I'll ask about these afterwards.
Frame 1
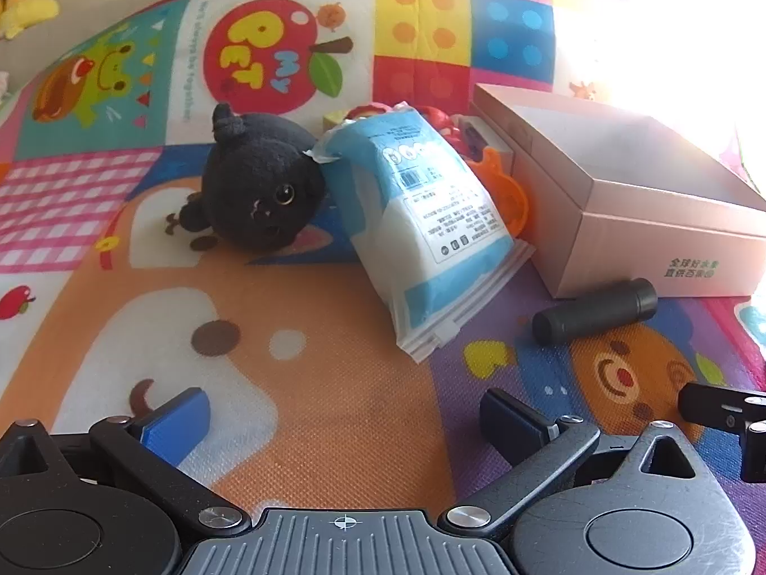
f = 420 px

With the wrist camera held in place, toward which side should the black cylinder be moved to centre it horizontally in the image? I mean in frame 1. left
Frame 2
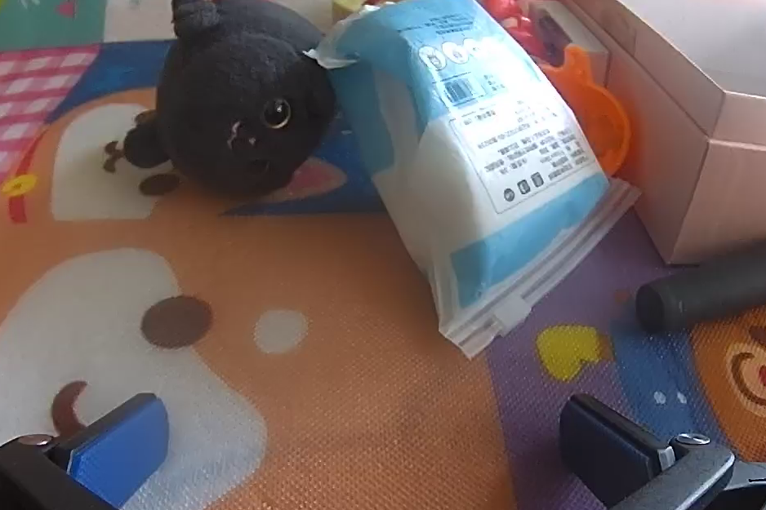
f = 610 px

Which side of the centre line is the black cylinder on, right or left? right
